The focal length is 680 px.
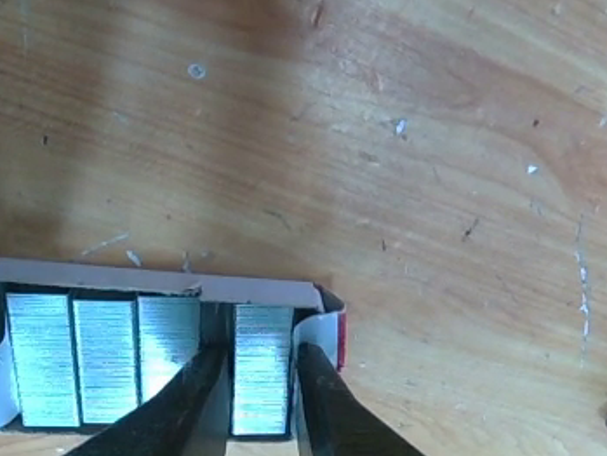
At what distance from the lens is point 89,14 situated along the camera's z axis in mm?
116

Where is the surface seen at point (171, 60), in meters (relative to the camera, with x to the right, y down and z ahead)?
(-0.023, -0.029, 0.121)

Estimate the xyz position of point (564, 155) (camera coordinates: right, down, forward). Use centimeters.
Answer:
(5.3, -1.4, 13.9)

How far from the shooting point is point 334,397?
10.9cm

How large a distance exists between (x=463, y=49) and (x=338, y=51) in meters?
0.023

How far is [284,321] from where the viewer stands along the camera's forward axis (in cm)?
14.1

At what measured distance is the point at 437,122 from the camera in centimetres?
13.2

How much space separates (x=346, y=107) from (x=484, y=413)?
88mm

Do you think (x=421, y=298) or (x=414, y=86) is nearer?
(x=414, y=86)

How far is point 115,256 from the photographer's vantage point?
13.7cm

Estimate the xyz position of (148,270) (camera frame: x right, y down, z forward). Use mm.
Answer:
(-32, 9, 138)

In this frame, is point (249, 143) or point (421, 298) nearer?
point (249, 143)

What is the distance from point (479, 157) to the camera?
0.137m

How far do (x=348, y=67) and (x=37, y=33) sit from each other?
0.178 feet

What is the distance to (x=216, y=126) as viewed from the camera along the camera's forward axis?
127mm

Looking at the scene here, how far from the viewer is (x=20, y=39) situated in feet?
0.381

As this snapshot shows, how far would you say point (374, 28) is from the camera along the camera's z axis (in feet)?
0.403

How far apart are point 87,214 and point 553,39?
0.309 feet

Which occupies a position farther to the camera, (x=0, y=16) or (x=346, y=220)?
(x=346, y=220)

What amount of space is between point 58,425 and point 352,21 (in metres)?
0.104

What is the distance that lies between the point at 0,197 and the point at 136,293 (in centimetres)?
3.1
